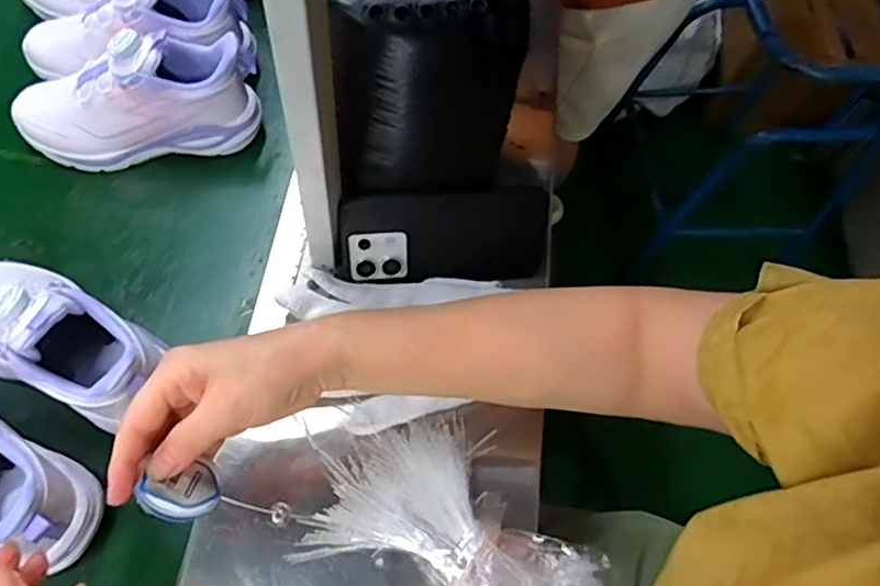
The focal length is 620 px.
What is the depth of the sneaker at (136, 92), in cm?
56.9
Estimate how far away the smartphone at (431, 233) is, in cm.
50.4
